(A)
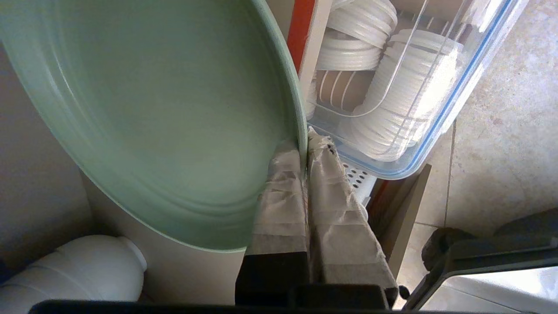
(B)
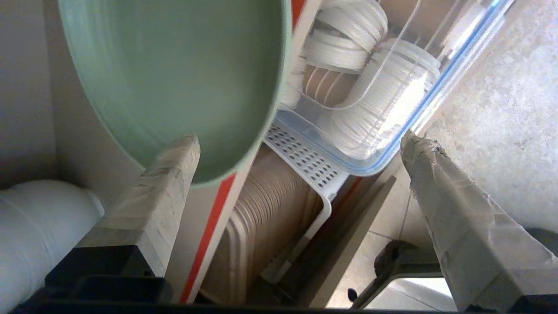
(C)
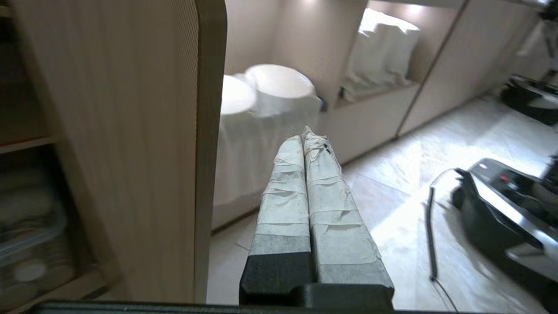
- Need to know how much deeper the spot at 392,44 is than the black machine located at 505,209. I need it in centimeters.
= 17.4
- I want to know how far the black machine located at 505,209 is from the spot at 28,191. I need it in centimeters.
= 160.5
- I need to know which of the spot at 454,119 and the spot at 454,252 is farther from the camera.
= spot at 454,119
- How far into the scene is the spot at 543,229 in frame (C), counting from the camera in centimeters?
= 103.7
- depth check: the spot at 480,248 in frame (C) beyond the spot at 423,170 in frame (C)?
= Nope
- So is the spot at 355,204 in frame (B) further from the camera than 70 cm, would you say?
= Nope
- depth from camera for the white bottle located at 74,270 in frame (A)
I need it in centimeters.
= 28.3
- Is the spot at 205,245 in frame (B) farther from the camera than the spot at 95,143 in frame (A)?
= Yep
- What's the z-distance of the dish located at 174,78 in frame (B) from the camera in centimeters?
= 20.3
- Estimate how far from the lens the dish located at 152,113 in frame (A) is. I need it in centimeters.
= 17.8
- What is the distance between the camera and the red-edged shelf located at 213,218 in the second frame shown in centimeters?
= 23.4
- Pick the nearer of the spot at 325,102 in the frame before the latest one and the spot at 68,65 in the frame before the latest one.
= spot at 68,65 in the frame before the latest one
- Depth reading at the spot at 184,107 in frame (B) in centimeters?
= 20.6
